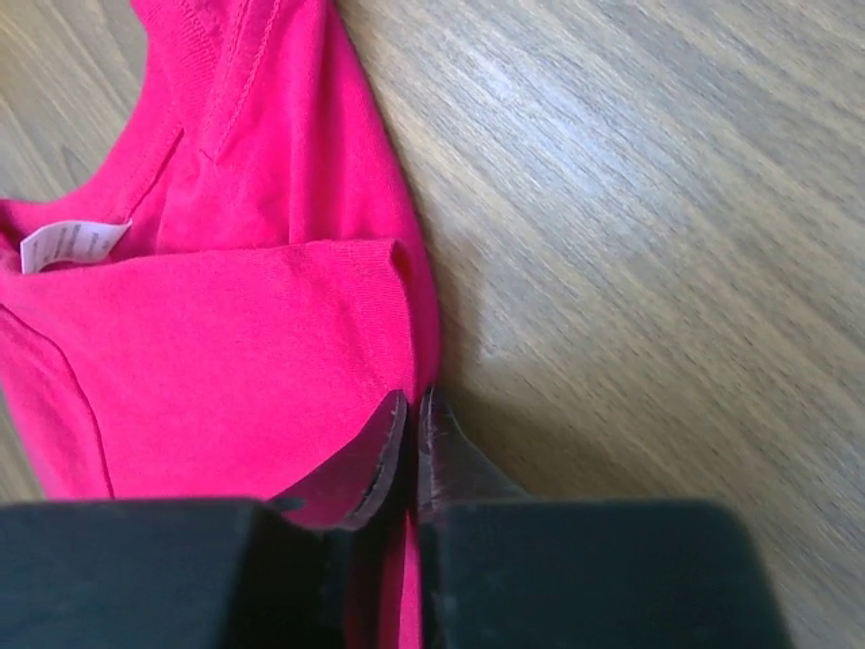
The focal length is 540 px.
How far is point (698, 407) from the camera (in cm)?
11.8
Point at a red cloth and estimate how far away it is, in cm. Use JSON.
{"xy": [242, 337], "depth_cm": 17.6}
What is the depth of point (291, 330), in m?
0.17
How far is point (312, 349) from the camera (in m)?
0.16
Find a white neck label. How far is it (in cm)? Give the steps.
Pixel: (66, 245)
Endpoints: (21, 251), (122, 235)
Apparent span = √((122 − 21)² + (251 − 235)²) = 102 px
Real span ≈ 3.8 cm
Distance = focal length × real span ÷ apparent span = 540 × 3.8 ÷ 102 = 20.1 cm
